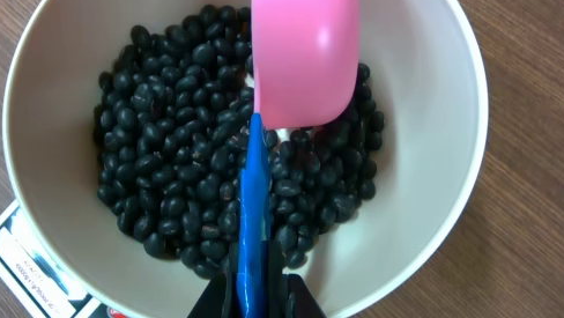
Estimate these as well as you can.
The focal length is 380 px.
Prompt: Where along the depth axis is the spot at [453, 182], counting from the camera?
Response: 4.9 in or so.

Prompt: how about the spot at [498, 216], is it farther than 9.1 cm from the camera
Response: Yes.

